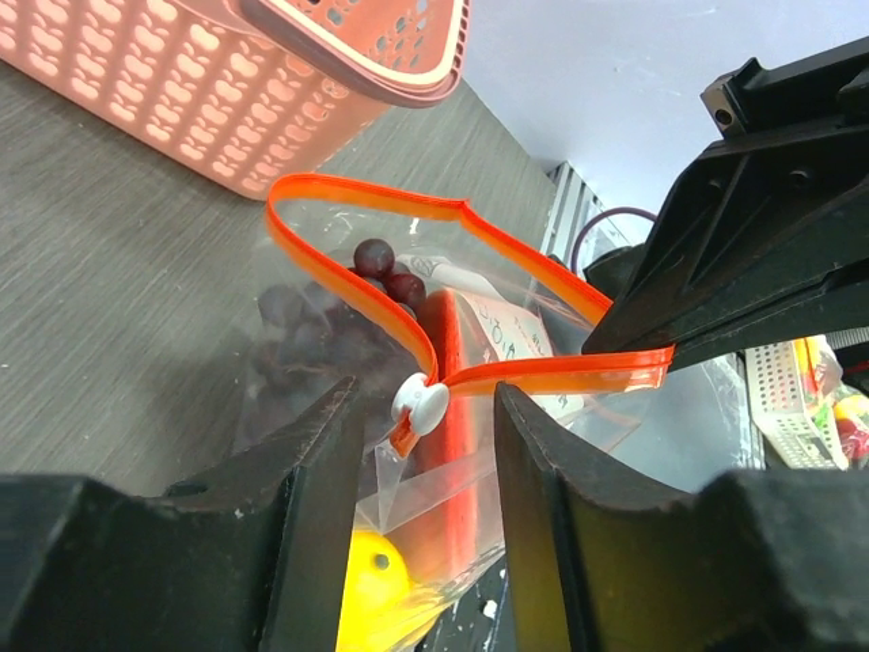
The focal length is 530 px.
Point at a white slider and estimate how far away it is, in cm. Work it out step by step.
Position in the image: (427, 404)
Opposite edges: (400, 389), (443, 417)
Span in the image = √((443 - 400)² + (417 - 389)²) = 51 px
Real span ≈ 1.5 cm
Distance = focal length × real span / span in the image = 530 × 1.5 / 51 = 15.6 cm
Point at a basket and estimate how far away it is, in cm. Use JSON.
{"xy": [194, 75], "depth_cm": 29.4}
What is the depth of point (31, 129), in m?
0.318
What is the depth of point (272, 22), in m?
0.249
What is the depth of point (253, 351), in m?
0.363
